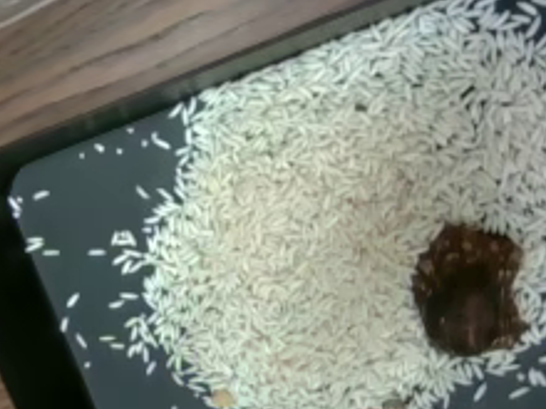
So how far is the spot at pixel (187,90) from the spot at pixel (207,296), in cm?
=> About 7.3 cm.
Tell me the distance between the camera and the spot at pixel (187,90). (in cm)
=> 27.3 cm, roughly.
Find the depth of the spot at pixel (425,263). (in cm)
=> I'd say 27.8 cm.
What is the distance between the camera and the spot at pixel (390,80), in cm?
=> 27.2 cm or so.
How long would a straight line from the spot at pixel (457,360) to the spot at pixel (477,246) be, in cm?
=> Close to 4.4 cm.
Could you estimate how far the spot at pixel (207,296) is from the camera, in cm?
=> Close to 29.1 cm.
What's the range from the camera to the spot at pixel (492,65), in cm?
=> I'd estimate 27.1 cm.
